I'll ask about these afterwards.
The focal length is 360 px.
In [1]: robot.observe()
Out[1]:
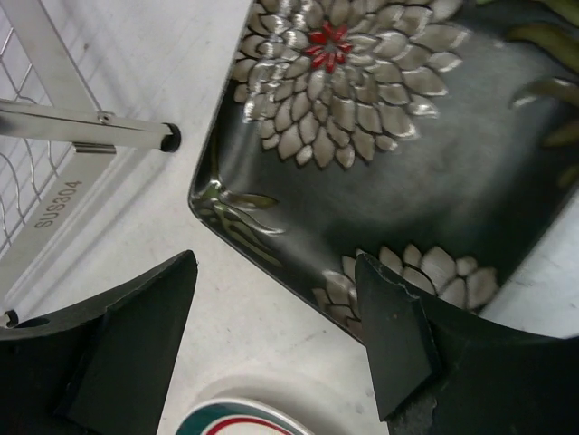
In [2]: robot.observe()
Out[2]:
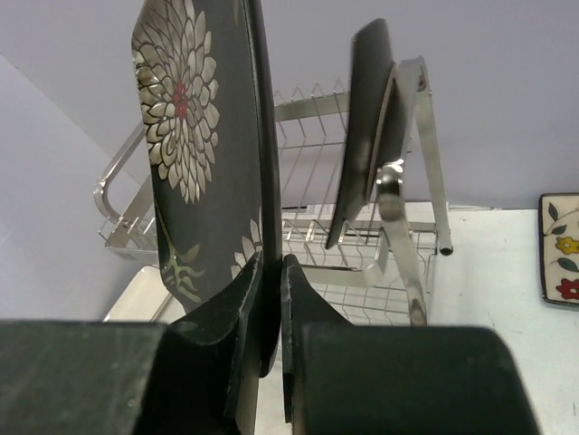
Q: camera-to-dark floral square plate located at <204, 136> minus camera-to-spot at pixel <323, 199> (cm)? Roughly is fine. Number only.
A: -57
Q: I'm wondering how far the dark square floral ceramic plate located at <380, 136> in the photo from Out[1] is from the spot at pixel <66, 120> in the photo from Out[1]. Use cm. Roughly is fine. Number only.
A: 18
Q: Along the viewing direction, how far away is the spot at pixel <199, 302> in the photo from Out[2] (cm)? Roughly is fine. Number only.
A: 23
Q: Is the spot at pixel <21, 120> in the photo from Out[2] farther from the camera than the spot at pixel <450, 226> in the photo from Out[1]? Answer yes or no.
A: yes
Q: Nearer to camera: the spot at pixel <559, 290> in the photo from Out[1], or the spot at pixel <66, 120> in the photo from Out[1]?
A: spot at pixel <559, 290> in the photo from Out[1]
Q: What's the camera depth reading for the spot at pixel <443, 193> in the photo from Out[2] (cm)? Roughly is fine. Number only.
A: 52
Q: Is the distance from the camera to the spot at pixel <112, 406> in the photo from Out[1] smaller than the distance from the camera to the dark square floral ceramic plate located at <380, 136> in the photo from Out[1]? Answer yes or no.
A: yes
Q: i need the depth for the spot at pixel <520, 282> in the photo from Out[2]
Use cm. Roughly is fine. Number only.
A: 58
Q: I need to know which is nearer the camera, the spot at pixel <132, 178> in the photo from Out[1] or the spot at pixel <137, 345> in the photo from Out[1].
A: spot at pixel <137, 345> in the photo from Out[1]
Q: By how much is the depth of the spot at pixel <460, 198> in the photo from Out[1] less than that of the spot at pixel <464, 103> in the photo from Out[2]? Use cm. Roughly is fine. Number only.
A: 35
